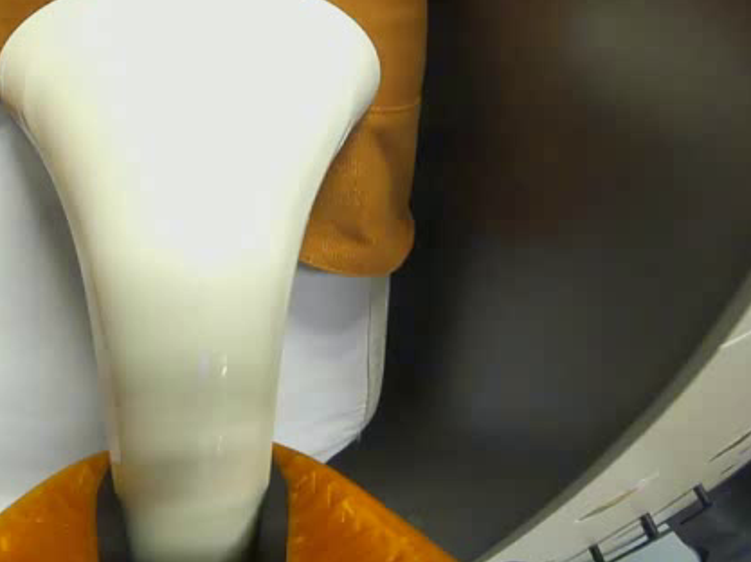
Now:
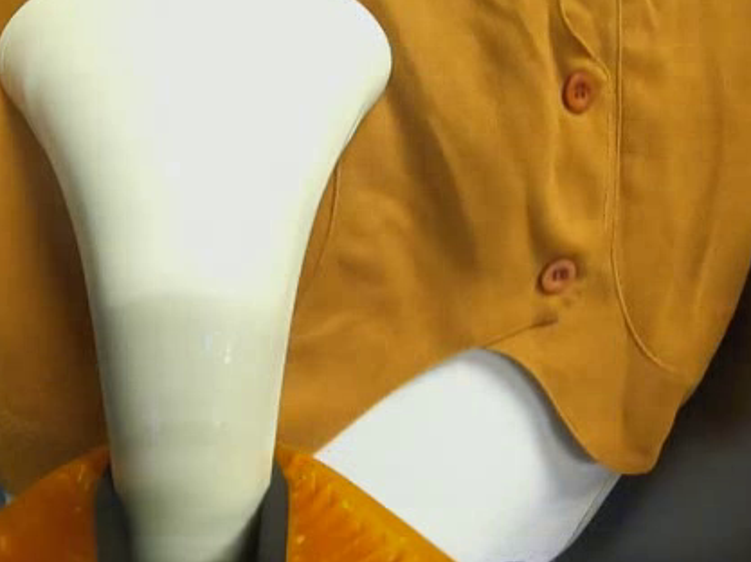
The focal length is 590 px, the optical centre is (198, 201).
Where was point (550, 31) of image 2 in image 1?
out of view
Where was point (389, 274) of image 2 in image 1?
out of view
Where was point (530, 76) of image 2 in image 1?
out of view
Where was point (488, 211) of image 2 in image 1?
out of view
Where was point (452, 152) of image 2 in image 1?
out of view
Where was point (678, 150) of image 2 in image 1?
out of view
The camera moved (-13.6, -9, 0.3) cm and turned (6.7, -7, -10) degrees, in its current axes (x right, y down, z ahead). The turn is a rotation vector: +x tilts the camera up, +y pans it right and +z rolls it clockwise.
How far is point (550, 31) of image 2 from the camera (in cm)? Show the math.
Same point in image 1: out of view, so can't triangulate
Depth by eye: about 15.9 cm
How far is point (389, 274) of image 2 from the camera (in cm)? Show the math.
Same point in image 1: out of view, so can't triangulate
Depth by eye: about 18.6 cm
